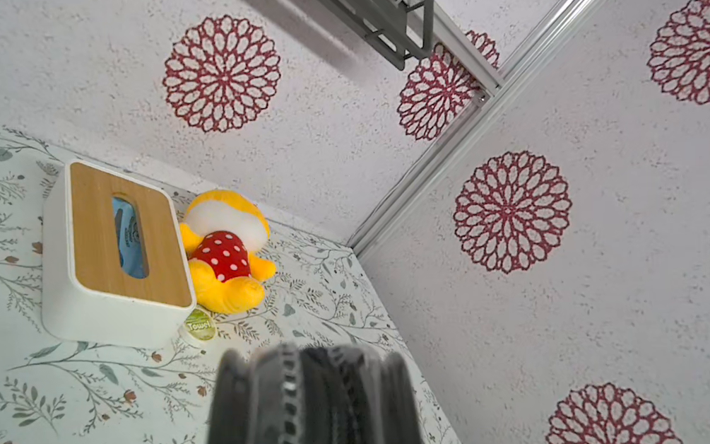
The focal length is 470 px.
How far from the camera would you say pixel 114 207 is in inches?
18.52

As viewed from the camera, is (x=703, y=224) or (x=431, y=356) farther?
(x=431, y=356)

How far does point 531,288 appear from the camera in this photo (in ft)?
2.650

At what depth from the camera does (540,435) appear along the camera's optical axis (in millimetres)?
750

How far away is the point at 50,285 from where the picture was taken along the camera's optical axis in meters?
0.395

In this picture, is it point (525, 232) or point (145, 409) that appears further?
point (525, 232)

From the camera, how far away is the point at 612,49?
0.804 m

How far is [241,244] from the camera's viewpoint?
1.921 ft

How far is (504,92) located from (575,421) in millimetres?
529

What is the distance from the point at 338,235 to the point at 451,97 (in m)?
0.341

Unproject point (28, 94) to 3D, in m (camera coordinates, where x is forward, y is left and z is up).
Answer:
(0.556, 0.401, 0.147)

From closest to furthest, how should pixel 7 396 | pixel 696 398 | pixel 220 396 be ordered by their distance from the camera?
pixel 220 396
pixel 7 396
pixel 696 398

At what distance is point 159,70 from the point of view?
613 millimetres

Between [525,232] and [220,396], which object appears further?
[525,232]

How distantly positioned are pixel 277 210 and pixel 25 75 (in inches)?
17.23

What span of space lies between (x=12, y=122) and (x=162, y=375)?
351 mm

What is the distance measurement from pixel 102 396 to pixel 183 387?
0.256ft

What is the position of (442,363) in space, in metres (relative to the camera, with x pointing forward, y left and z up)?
(0.880, -0.155, -0.243)

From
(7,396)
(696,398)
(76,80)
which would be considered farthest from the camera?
(696,398)

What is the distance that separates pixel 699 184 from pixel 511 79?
335mm

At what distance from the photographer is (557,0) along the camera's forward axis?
0.829 metres

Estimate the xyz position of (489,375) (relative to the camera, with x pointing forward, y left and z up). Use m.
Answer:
(0.823, -0.224, -0.245)

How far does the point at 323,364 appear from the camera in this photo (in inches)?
3.44
